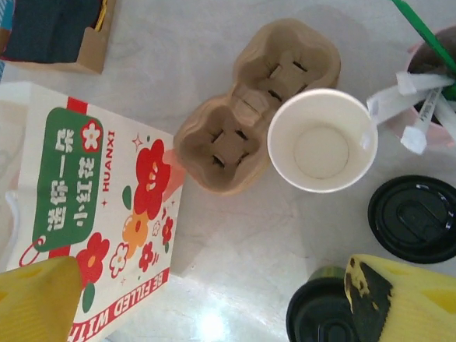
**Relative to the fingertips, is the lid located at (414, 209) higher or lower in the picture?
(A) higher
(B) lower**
A

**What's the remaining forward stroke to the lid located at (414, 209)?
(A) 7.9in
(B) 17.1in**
A

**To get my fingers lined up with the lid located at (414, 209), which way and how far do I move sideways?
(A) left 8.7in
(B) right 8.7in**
B

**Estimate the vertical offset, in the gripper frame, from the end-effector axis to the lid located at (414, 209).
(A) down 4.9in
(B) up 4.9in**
A

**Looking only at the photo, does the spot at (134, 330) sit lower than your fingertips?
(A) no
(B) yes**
B

